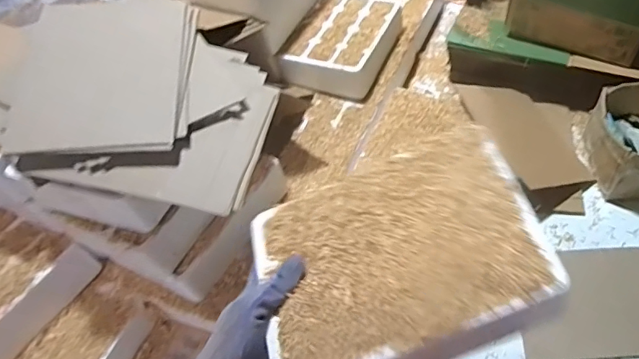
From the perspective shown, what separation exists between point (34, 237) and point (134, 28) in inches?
13.60

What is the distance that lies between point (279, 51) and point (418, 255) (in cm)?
68.1

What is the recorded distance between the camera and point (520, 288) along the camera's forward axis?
0.34 meters

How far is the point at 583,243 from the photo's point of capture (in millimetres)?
771

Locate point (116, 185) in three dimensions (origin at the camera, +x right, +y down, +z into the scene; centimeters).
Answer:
(-22.9, 0.9, 62.2)

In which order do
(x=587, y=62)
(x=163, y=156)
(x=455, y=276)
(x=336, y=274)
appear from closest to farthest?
1. (x=455, y=276)
2. (x=336, y=274)
3. (x=163, y=156)
4. (x=587, y=62)

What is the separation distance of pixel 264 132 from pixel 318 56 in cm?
37.5

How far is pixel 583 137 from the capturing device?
0.88 metres

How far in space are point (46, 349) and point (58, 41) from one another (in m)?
0.43

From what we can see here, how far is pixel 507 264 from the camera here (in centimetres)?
35.8

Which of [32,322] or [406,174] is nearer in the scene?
[406,174]

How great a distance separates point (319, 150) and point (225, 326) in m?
0.54

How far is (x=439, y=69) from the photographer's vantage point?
3.630 ft

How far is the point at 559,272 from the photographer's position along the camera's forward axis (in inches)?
13.47

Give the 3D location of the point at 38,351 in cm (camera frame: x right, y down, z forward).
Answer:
(-38.5, 24.4, 75.7)

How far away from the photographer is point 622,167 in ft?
2.40

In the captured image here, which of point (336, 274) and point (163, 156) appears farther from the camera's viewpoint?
point (163, 156)

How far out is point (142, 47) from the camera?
83.5cm

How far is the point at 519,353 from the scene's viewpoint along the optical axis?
26.06 inches

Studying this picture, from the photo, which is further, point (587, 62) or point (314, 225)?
point (587, 62)

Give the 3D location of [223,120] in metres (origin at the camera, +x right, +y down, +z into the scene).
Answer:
(-0.112, -0.072, 0.641)

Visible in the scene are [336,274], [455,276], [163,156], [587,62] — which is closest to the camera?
[455,276]

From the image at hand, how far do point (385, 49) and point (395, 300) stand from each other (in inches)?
30.16
